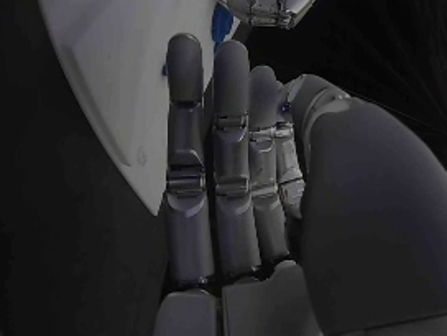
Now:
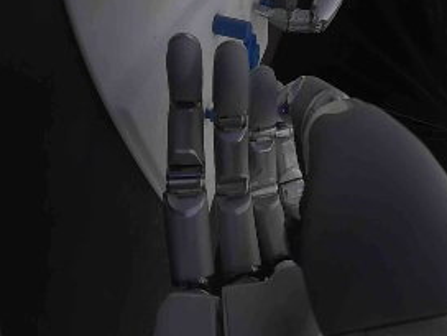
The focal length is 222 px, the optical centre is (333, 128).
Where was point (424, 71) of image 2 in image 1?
[406, 62]
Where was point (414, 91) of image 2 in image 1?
[394, 81]
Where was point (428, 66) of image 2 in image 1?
[409, 58]
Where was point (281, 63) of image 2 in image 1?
[261, 38]
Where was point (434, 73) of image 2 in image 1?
[416, 65]
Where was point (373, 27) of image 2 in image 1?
[357, 12]
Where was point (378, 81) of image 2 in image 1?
[358, 67]
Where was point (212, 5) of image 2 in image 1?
out of view
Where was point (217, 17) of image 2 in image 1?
out of view
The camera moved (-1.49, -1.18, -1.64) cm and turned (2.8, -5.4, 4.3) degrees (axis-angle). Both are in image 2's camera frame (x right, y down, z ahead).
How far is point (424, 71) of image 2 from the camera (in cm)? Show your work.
Same point in image 1: (406, 62)
Lens distortion: too large to triangulate
Estimated depth: about 101.5 cm
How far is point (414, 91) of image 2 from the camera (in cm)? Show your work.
Same point in image 1: (394, 81)
Lens distortion: too large to triangulate
Estimated depth: about 102.0 cm
